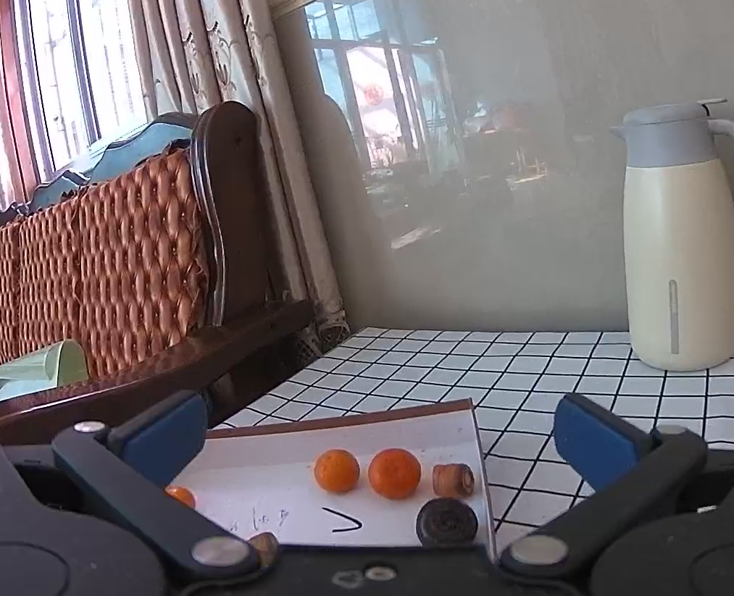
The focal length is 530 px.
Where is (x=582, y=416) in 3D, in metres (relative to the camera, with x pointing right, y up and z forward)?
(0.048, -0.027, 0.114)

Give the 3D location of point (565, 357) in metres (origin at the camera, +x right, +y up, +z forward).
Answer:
(0.235, -0.072, 0.611)

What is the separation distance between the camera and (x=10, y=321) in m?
1.44

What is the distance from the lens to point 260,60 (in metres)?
0.80

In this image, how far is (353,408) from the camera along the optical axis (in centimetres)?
62.0

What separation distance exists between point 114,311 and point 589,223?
84.8 centimetres

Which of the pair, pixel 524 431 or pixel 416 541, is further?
pixel 524 431

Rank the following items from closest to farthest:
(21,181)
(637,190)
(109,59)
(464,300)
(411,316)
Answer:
1. (637,190)
2. (464,300)
3. (411,316)
4. (109,59)
5. (21,181)

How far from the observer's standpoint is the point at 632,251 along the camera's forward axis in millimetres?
517

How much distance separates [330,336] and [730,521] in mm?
870

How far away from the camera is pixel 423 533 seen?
13.94 inches

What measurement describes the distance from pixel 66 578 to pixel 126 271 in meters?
0.98

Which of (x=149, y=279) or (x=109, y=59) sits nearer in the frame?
(x=149, y=279)

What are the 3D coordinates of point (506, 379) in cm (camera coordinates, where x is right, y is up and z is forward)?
(15.8, -9.4, 60.1)

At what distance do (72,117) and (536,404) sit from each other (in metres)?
1.95

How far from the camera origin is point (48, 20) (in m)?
1.63

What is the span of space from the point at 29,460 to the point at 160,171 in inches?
33.82

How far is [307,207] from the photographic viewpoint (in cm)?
86.8

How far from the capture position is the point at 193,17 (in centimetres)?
82.4

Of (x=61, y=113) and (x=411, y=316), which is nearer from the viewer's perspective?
(x=411, y=316)

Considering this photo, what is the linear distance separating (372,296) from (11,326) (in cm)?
126.0

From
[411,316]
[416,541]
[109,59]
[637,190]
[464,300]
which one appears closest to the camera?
[416,541]

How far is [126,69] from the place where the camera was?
1.35 meters
